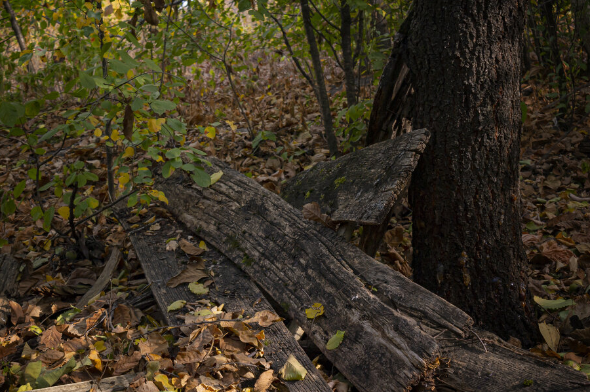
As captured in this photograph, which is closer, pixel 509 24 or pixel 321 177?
pixel 509 24

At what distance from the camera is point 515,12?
88.9 inches

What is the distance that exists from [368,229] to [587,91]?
12.8 ft

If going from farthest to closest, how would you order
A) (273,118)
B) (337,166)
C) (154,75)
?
(273,118)
(154,75)
(337,166)

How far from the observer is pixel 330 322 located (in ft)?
6.97

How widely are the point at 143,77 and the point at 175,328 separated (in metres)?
1.41

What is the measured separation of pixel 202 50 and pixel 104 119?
1538 millimetres

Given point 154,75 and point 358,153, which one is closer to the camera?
point 358,153

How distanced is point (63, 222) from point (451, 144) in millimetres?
2987

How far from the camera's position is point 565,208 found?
344 cm

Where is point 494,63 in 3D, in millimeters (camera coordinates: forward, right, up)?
(2229, 955, 632)

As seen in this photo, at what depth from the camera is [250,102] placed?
5.79 meters

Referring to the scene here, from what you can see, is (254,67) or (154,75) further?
(254,67)

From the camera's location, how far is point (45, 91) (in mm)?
5841

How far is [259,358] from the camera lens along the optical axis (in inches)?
82.0

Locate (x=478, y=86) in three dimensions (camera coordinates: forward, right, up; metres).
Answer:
(2.22, 0.88, 0.53)

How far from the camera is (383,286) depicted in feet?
6.95

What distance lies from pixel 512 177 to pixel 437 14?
0.89 metres

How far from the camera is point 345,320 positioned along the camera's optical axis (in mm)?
2073

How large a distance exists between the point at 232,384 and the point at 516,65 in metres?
2.03

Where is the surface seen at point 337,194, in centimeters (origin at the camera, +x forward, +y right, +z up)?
(251, 24, 1)

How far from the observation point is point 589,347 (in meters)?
2.22

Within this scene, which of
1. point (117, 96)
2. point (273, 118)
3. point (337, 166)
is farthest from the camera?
point (273, 118)
